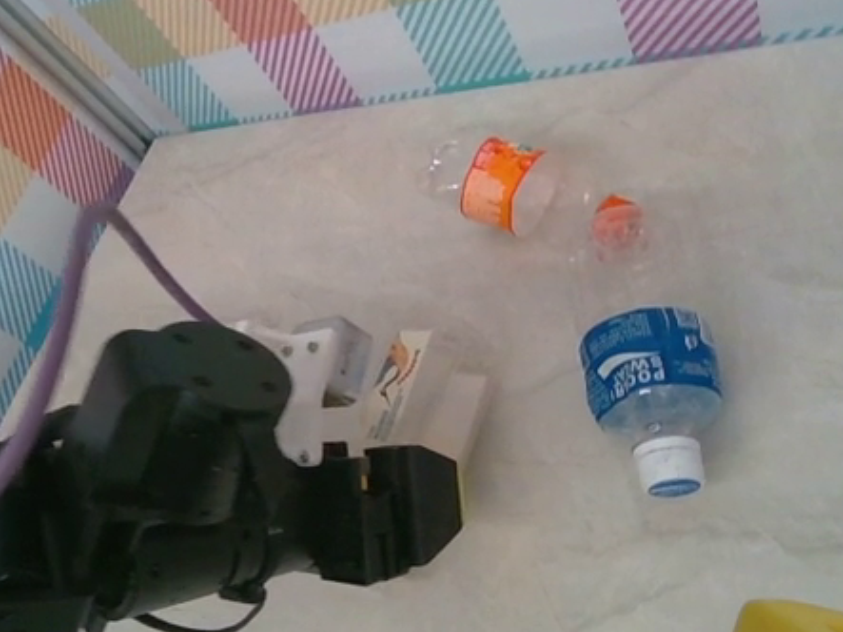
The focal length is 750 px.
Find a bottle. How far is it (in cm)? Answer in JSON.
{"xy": [647, 355], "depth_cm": 37.1}
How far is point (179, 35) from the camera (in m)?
0.743
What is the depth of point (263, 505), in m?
0.304
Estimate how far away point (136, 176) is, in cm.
87.1
